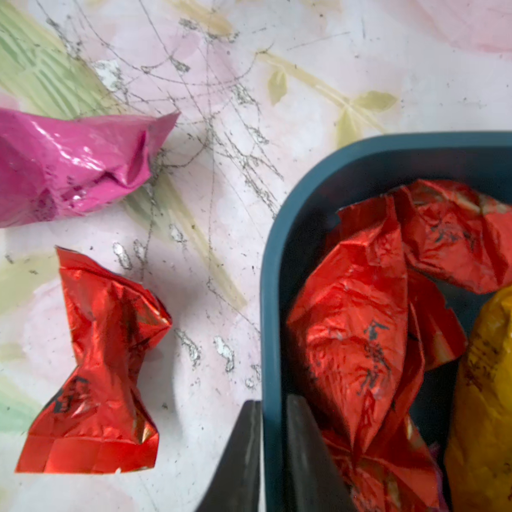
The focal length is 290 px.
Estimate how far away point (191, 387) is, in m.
0.15
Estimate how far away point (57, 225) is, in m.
0.15
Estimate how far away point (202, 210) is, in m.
0.16
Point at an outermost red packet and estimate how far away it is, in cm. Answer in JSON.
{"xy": [94, 432], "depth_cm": 12.5}
